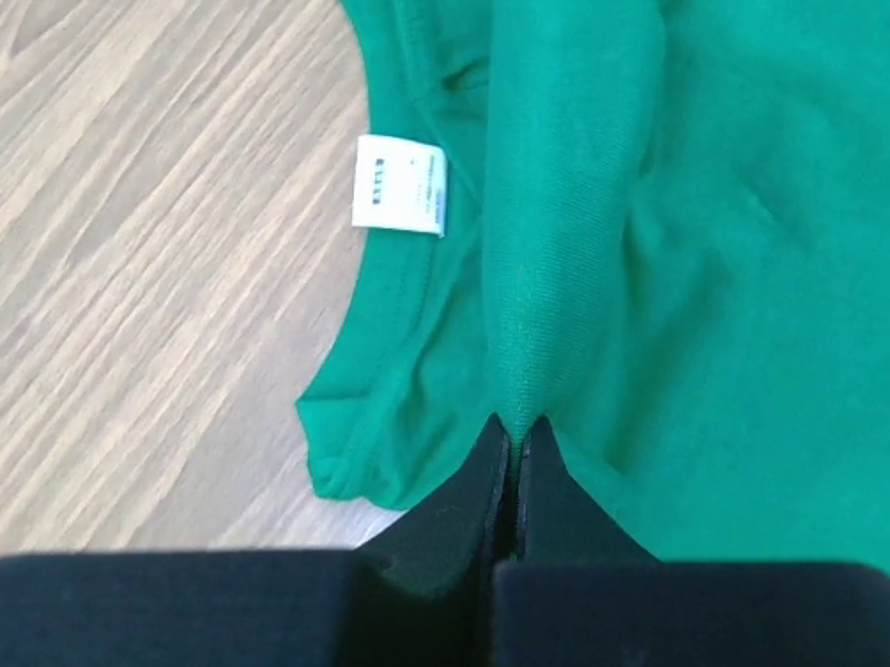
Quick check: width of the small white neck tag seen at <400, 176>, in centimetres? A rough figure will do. 3
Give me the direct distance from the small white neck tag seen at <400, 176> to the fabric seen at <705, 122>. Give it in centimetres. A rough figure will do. 10
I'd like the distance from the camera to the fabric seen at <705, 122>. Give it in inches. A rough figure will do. 9
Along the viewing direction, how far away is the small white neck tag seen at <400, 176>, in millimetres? 235
